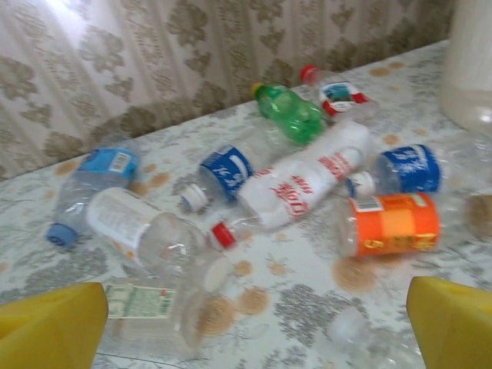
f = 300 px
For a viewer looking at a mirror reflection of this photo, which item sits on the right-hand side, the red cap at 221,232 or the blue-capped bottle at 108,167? the blue-capped bottle
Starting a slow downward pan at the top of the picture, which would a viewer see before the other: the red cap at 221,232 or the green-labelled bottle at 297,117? the green-labelled bottle
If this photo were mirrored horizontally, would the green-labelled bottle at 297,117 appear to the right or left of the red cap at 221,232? left
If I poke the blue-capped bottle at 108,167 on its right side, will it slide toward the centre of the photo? no
